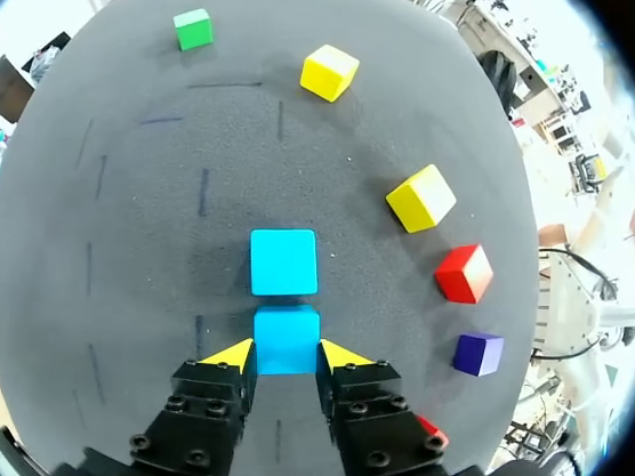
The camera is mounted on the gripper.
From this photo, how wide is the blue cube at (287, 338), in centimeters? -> 2.9 centimeters.
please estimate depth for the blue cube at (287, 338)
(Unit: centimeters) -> 10.2 centimeters.
